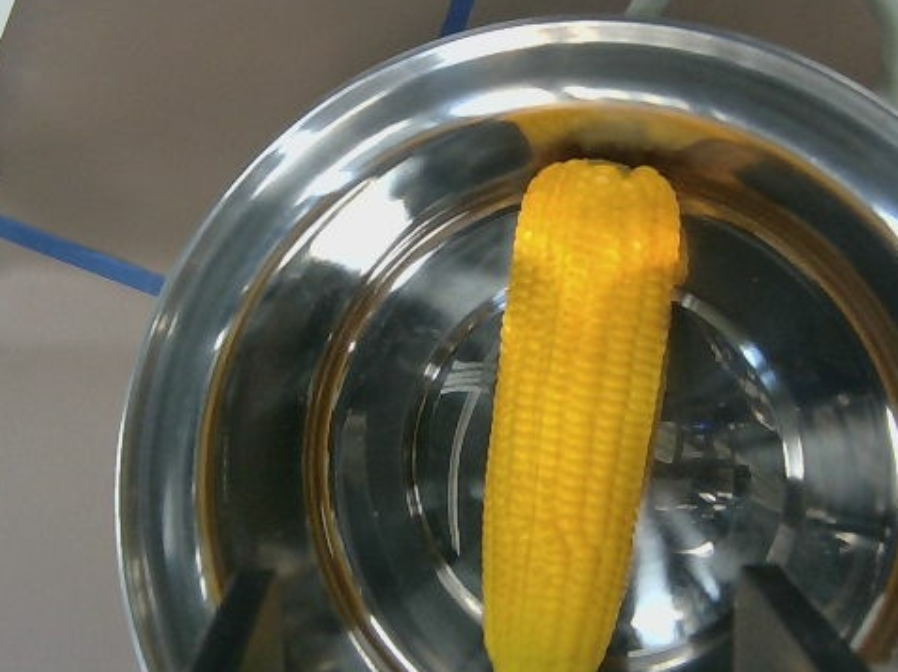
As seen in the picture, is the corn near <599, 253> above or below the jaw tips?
In the picture, the corn near <599, 253> is above the jaw tips.
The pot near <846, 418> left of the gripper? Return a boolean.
false
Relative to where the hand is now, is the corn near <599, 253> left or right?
Pretty sure it's right.
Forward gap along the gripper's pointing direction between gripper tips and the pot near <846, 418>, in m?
Approximately 0.088 m.
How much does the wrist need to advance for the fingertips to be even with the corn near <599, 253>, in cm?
Roughly 8.6 cm.
